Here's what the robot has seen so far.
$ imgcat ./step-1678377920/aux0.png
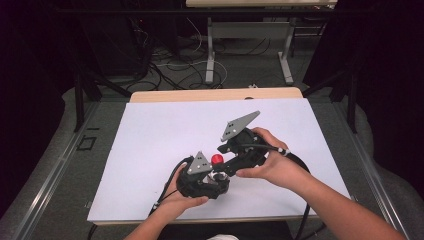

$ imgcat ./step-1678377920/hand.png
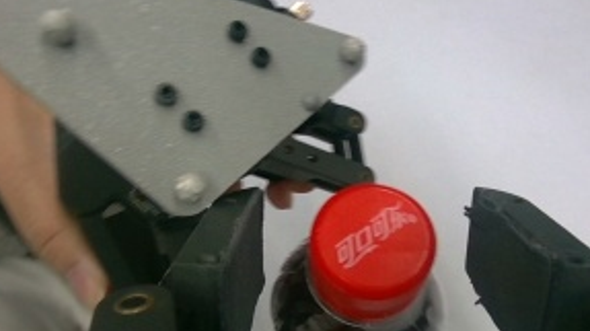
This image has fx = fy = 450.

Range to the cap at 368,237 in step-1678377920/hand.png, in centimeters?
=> 9 cm
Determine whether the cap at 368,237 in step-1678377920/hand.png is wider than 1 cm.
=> yep
